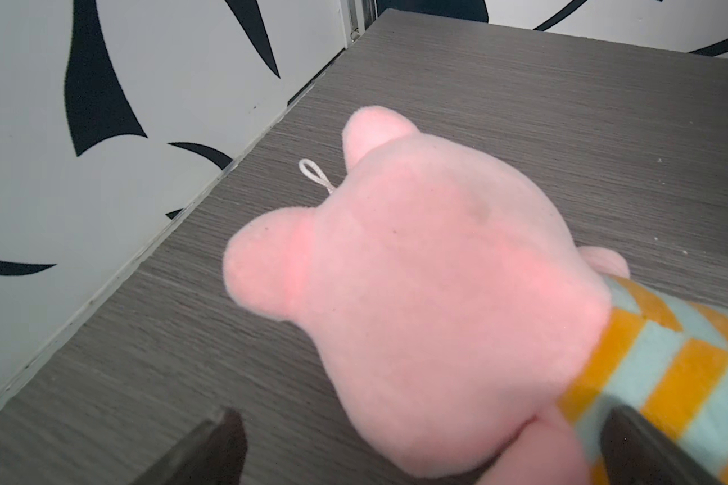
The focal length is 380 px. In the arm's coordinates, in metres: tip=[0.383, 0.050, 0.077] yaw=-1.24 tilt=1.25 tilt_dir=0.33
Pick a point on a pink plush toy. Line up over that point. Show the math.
Pink plush toy: at (487, 335)
Spot straight below the gripper: (415, 433)
Gap right in the picture ≈ 0.019 m
Gap up in the picture ≈ 0.017 m
Picture right, in the arm's axes = (cos(yaw), sin(yaw)) = (cos(-1.24), sin(-1.24)) = (0.325, -0.946)
Picture up, in the arm's axes = (-sin(yaw), cos(yaw)) = (0.946, 0.325)
Move = gap right × picture right + gap up × picture up = 0.019 × (0.325, -0.946) + 0.017 × (0.946, 0.325) = (0.022, -0.012) m
Target = tip + move = (0.383, 0.050) + (0.022, -0.012) = (0.405, 0.038) m
Length of the move = √(0.022² + (-0.012)²) = 0.025 m
Lined up already (within 0.02 m)? 0.025 ≥ 0.02, so no
